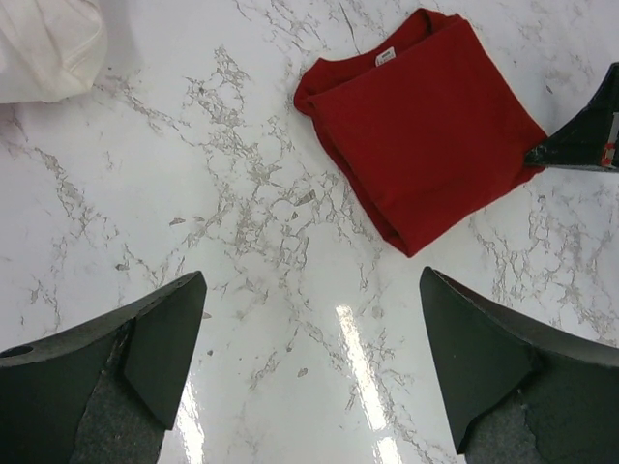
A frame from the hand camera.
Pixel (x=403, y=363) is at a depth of 373 mm.
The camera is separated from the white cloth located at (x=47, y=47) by 275 mm.
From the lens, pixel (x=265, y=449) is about 333 mm away.
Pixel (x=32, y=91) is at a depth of 280 mm.
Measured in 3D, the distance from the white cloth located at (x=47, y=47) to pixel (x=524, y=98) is 498 mm.
